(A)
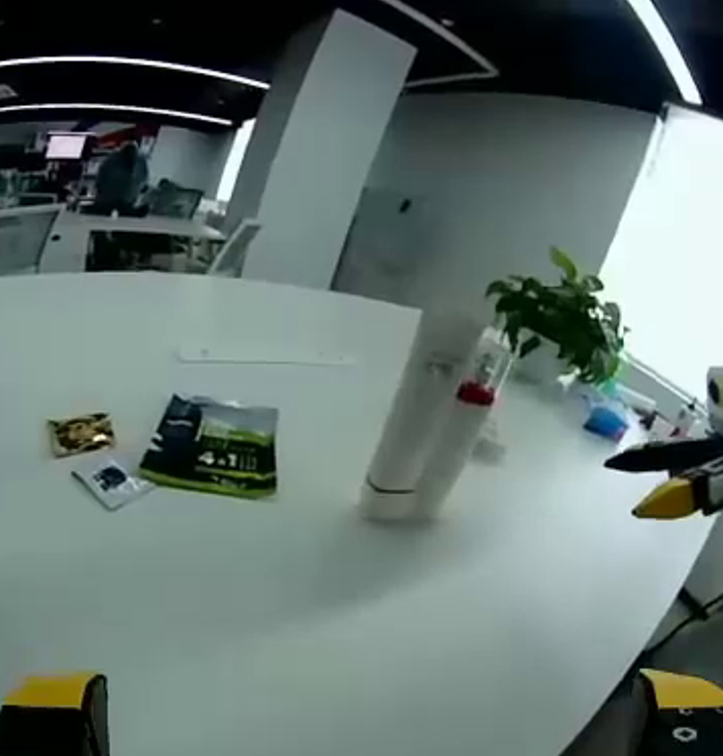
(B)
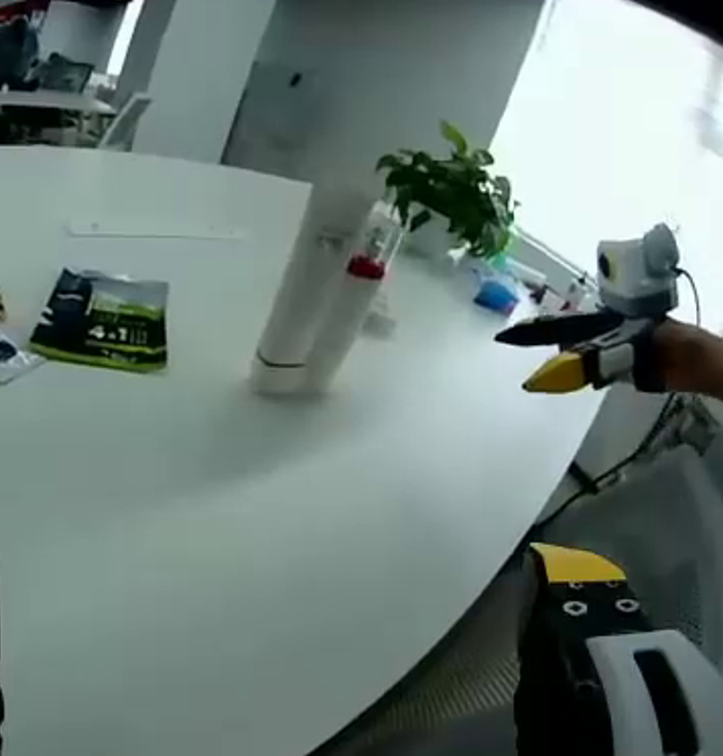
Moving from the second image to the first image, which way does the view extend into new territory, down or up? up
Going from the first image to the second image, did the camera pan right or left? right
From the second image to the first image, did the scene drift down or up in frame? down
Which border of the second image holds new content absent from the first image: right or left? right
